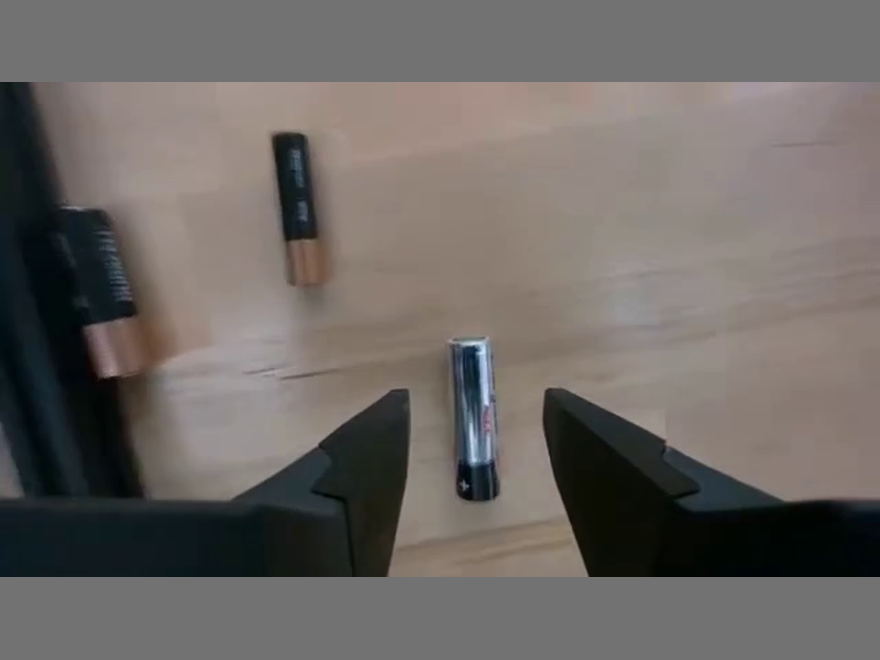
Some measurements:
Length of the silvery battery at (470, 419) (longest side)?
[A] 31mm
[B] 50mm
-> [B] 50mm
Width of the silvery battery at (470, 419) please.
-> 12mm.
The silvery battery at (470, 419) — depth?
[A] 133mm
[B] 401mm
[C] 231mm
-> [A] 133mm
